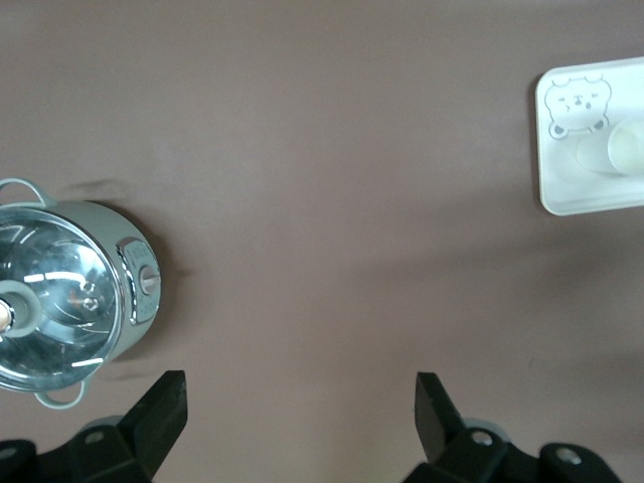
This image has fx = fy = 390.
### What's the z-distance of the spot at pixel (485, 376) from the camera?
0.653m

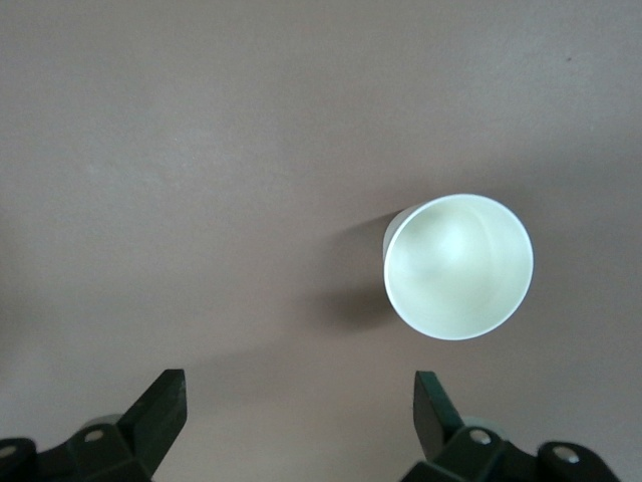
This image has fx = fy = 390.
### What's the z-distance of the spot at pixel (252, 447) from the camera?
0.311m

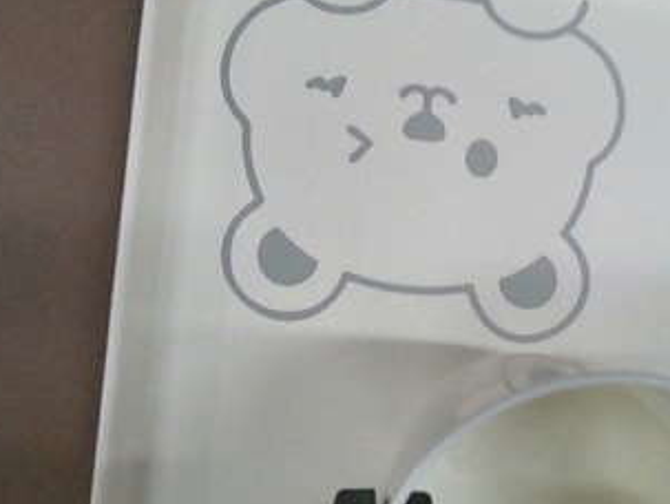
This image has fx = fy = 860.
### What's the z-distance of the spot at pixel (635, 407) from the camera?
0.202m

